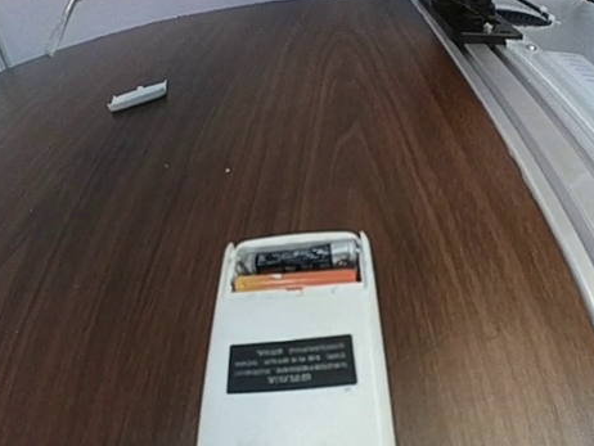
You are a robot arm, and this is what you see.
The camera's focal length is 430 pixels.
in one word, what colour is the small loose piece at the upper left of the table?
white
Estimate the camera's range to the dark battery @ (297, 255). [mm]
I'd say 157 mm.
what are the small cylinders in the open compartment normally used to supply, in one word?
power
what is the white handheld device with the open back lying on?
a dark wooden table
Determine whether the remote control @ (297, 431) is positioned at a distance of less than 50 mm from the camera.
no
